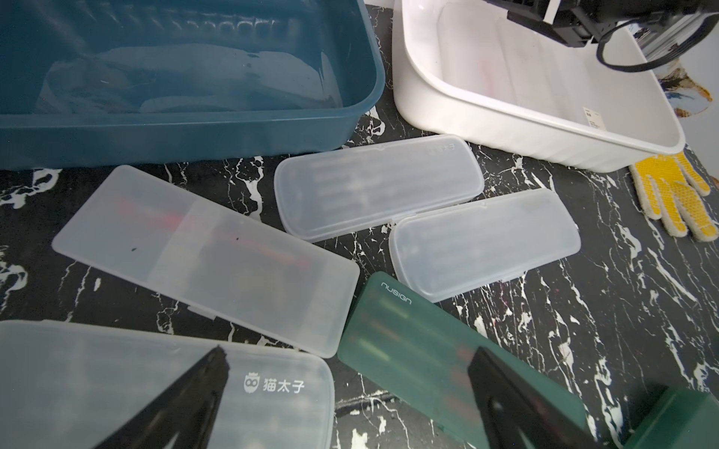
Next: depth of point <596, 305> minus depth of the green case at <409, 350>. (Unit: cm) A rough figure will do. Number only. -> 8
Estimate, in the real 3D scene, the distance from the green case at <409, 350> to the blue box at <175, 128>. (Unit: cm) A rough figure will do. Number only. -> 22
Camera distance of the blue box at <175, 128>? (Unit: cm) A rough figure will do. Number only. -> 16
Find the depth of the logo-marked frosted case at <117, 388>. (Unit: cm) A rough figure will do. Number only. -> 16
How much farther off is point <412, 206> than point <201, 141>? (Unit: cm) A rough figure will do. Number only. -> 6
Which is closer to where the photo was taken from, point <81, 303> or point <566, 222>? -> point <81, 303>
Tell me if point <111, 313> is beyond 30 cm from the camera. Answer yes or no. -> no
